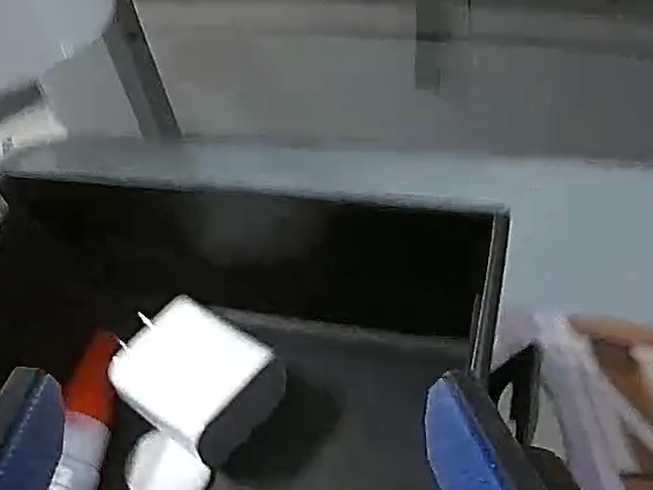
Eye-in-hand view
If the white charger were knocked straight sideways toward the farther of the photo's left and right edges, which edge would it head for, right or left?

right

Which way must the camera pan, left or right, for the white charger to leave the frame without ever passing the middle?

right

